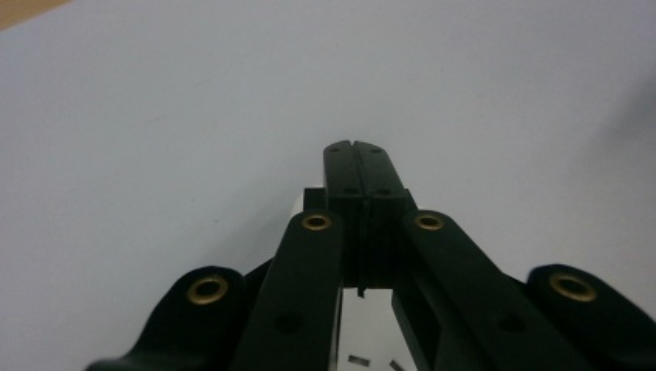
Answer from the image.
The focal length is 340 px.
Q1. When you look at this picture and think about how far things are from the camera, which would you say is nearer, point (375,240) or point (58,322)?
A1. Point (375,240).

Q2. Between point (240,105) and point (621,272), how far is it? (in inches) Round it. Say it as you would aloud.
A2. Nine inches.

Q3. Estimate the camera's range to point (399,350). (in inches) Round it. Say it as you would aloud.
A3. Five inches.

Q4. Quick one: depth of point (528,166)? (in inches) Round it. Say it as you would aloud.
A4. Eight inches.

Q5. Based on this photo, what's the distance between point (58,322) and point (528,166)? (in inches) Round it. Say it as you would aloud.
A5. Ten inches.

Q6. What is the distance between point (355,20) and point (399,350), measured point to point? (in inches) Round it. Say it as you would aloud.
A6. Nine inches.

